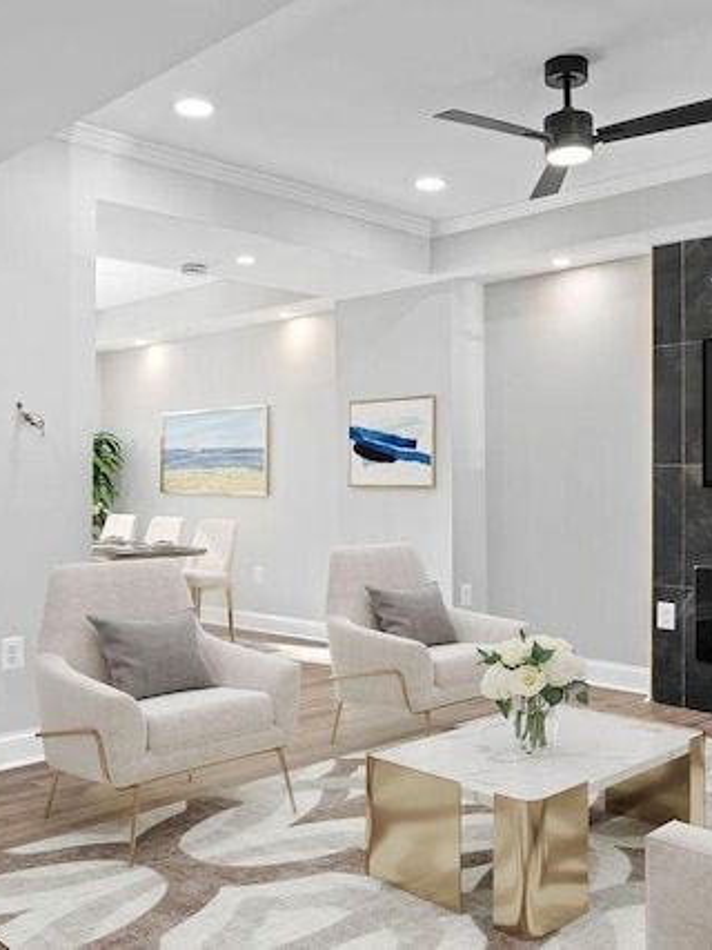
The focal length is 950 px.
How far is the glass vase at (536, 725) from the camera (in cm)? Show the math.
Edges: (536, 695), (536, 754)
Physical size ≈ 17.6 cm
Size in pixels = 754 - 695 = 59 px
Distance from the camera = focal length · physical size / size in pixels = 950 · 17.6 / 59 = 283.4 cm
